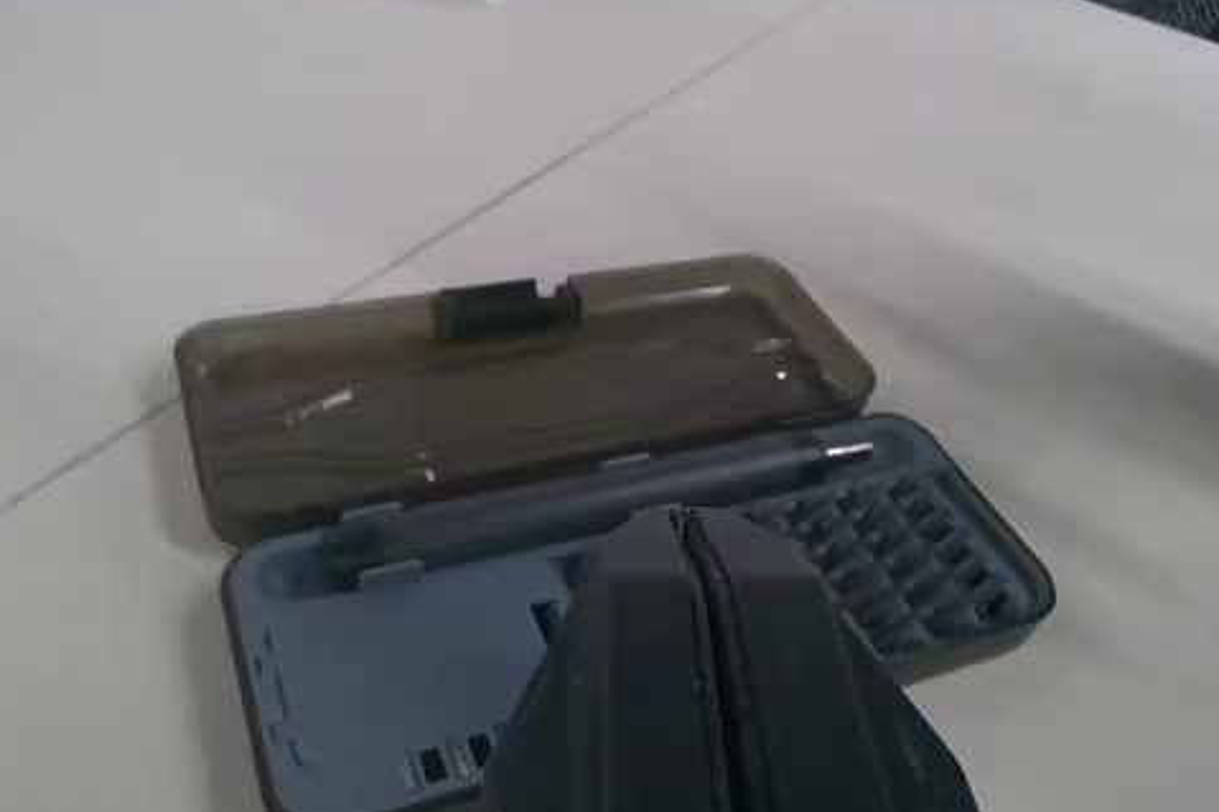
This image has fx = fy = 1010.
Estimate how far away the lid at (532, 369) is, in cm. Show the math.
True size ≈ 20.6 cm
Edge pixels: (190, 441), (818, 310)
Apparent size = √((818 - 190)² + (441 - 310)²) = 642 px
Distance from the camera = focal length × true size / apparent size = 1010 × 20.6 / 642 = 32.4 cm
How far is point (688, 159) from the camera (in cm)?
42.8
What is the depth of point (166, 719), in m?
0.22
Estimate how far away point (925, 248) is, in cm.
40.1
